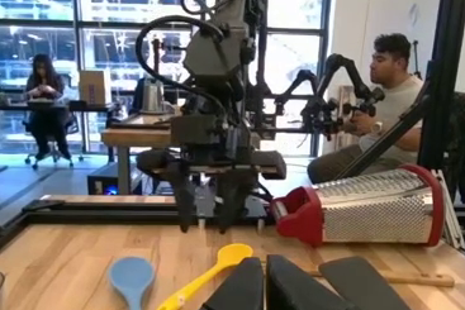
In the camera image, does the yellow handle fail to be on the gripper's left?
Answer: no
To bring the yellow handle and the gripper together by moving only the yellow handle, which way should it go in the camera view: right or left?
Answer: right
